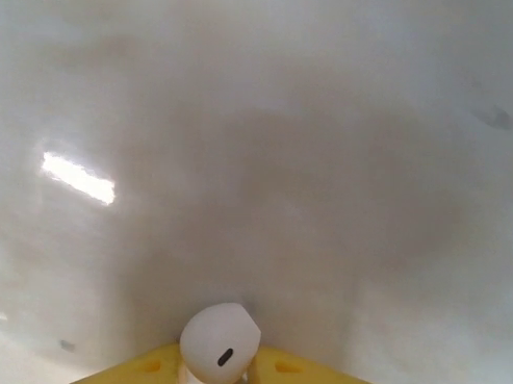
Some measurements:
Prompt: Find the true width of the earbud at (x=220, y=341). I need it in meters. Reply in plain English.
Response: For the earbud at (x=220, y=341), the width is 0.017 m.

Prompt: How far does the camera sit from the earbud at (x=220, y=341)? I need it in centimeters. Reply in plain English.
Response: The earbud at (x=220, y=341) appears at a camera distance of 8.3 cm.

